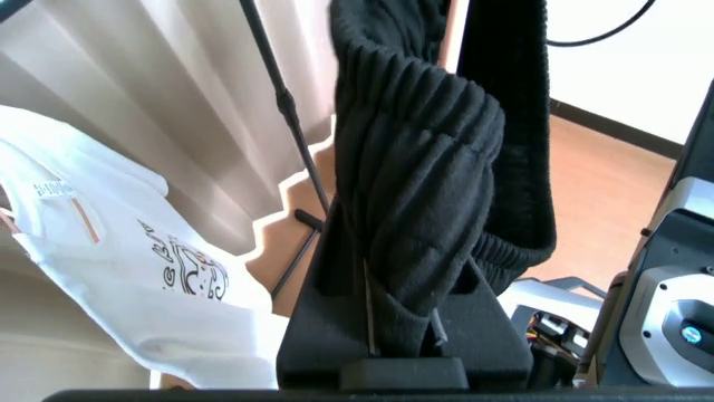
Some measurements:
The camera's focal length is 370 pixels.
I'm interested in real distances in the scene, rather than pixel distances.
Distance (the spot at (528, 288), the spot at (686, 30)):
93.0 cm
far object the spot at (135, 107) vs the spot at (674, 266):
the spot at (135, 107)
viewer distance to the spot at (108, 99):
69.9 cm
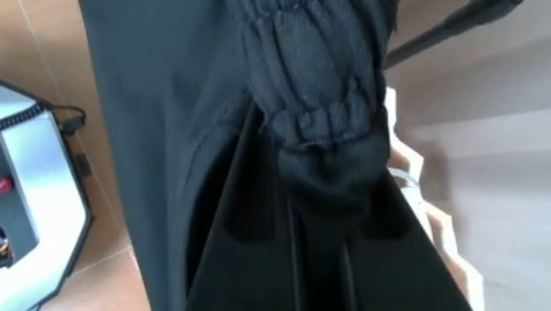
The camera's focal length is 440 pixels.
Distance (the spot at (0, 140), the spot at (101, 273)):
46.1 cm
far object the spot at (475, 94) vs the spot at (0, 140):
the spot at (475, 94)
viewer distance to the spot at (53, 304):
110.2 cm
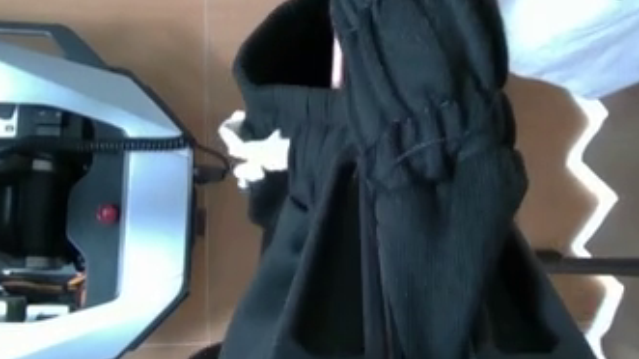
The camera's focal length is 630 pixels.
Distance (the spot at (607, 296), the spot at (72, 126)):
108.9 cm
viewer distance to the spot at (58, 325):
93.4 cm
